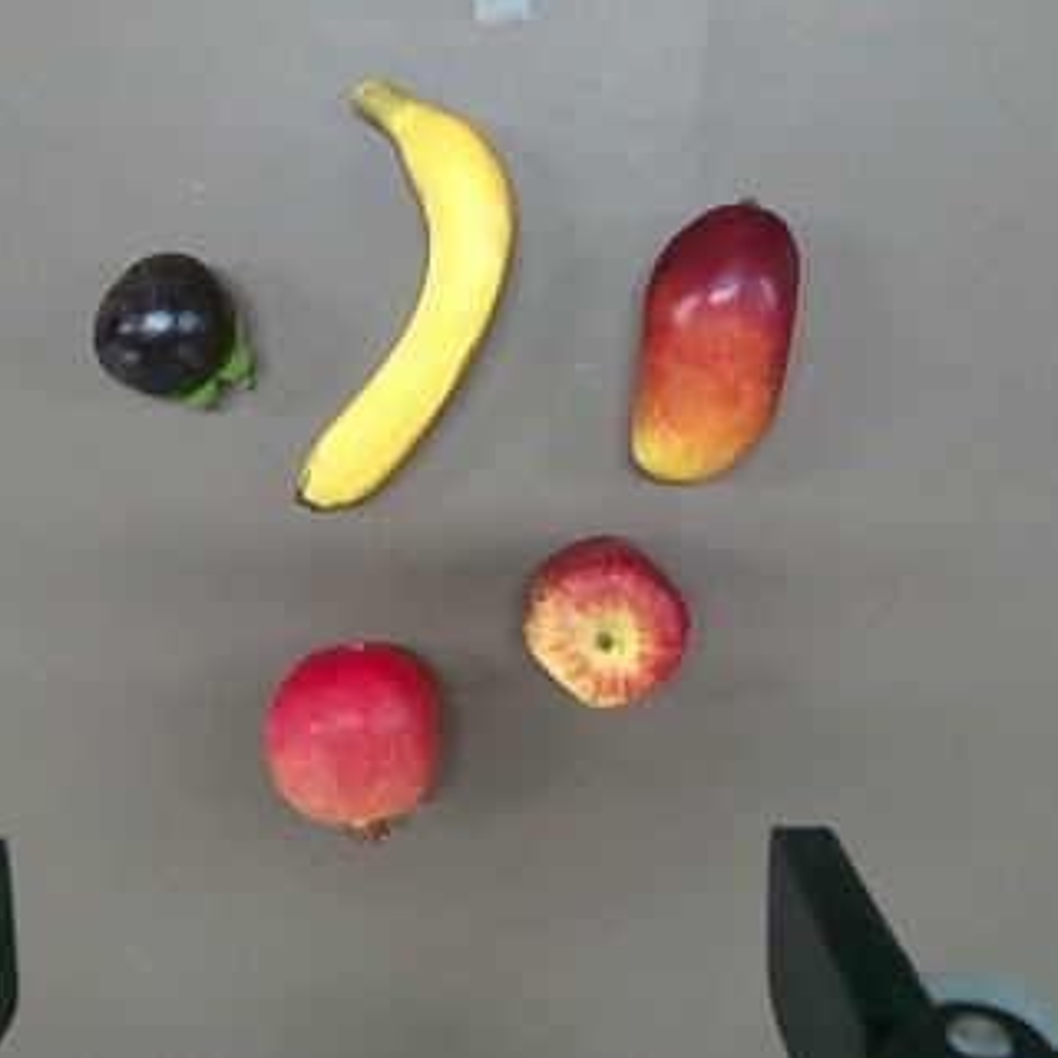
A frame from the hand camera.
The estimated width of the apple is 2.7 inches.
The depth at the apple is 21.0 inches.
The depth of the yellow banana is 21.6 inches.
